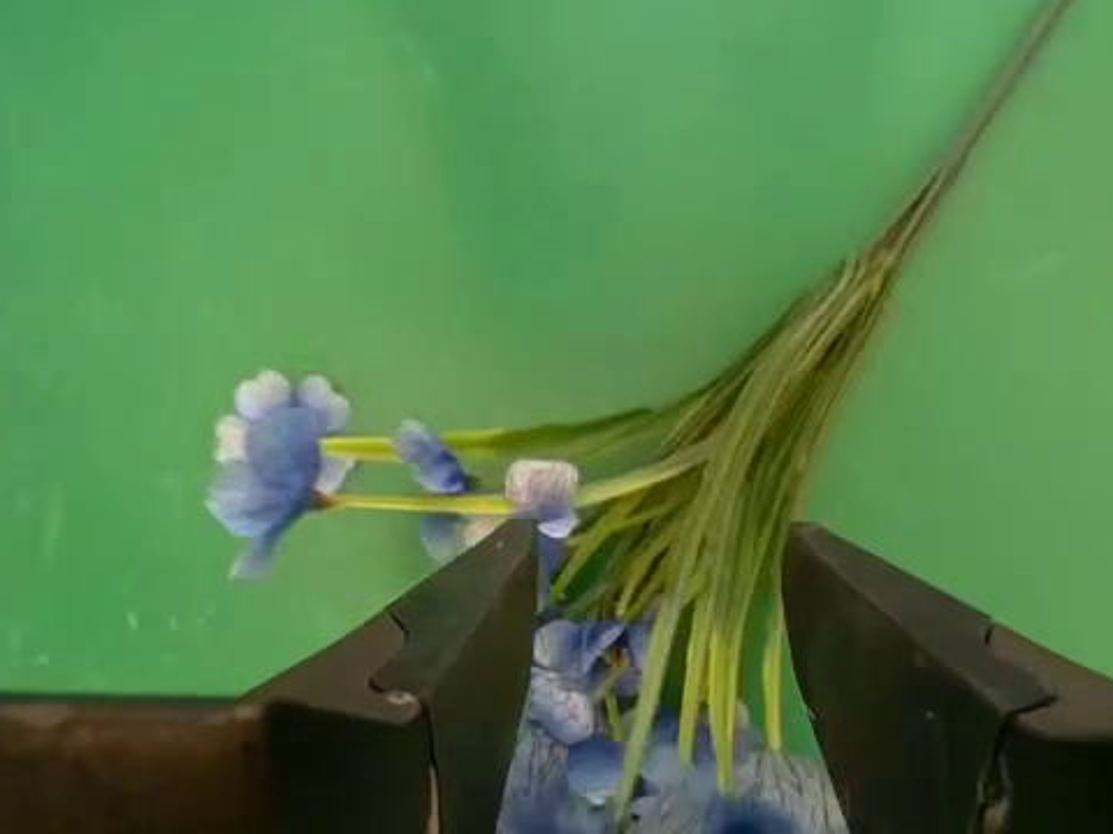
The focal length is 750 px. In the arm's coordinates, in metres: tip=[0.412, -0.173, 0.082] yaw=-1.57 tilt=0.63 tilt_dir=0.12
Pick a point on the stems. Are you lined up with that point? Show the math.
Stems: at (719, 578)
Going straight down, the gripper lands at: (646, 592)
Error right in the picture ≈ 0.019 m
Error up in the picture ≈ 0.003 m
Picture right, in the arm's axes = (cos(yaw), sin(yaw)) = (cos(-1.57), sin(-1.57)) = (0.001, -1.000)
Picture up, in the arm's axes = (-sin(yaw), cos(yaw)) = (1.000, 0.001)
Move = error right × picture right + error up × picture up = 0.019 × (0.001, -1.000) + 0.003 × (1.000, 0.001) = (0.003, -0.019) m
Goal = tip + move = (0.412, -0.173) + (0.003, -0.019) = (0.415, -0.192) m
Distance to move = √(0.003² + (-0.019)²) = 0.019 m
Lined up (within 0.02 m)? 0.019 < 0.02, so yes
